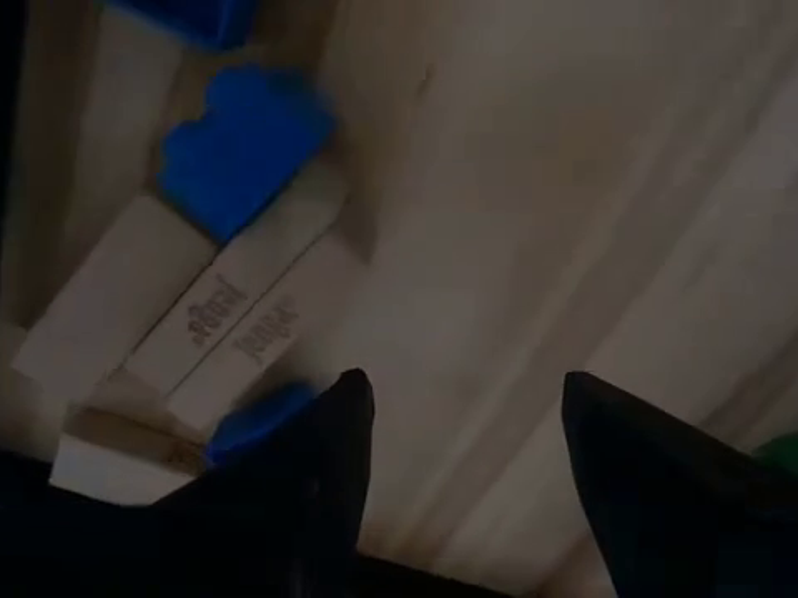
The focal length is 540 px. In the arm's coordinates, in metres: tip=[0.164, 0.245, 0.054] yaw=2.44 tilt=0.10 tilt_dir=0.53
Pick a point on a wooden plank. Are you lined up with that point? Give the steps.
Wooden plank: at (147, 259)
Where the gripper would land: (469, 281)
Offset right in the picture ≈ -0.083 m
Offset up in the picture ≈ 0.016 m
Picture right, in the arm's axes = (cos(yaw), sin(yaw)) = (cos(2.44), sin(2.44)) = (-0.764, 0.645)
Picture up, in the arm's axes = (-sin(yaw), cos(yaw)) = (-0.645, -0.764)
Move = offset right × picture right + offset up × picture up = -0.083 × (-0.764, 0.645) + 0.016 × (-0.645, -0.764) = (0.053, -0.066) m
Target = tip + move = (0.164, 0.245) + (0.053, -0.066) = (0.217, 0.179) m
Distance to move = √(0.053² + (-0.066)²) = 0.085 m
Lined up (within 0.02 m)? 0.085 ≥ 0.02, so no
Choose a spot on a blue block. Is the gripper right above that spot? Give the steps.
Blue block: at (238, 150)
Where the gripper would land: (469, 281)
Offset right in the picture ≈ -0.052 m
Offset up in the picture ≈ 0.045 m
Picture right, in the arm's axes = (cos(yaw), sin(yaw)) = (cos(2.44), sin(2.44)) = (-0.764, 0.645)
Picture up, in the arm's axes = (-sin(yaw), cos(yaw)) = (-0.645, -0.764)
Move = offset right × picture right + offset up × picture up = -0.052 × (-0.764, 0.645) + 0.045 × (-0.645, -0.764) = (0.011, -0.068) m
Target = tip + move = (0.164, 0.245) + (0.011, -0.068) = (0.175, 0.177) m
Distance to move = √(0.011² + (-0.068)²) = 0.069 m
Lined up (within 0.02 m)? 0.069 ≥ 0.02, so no
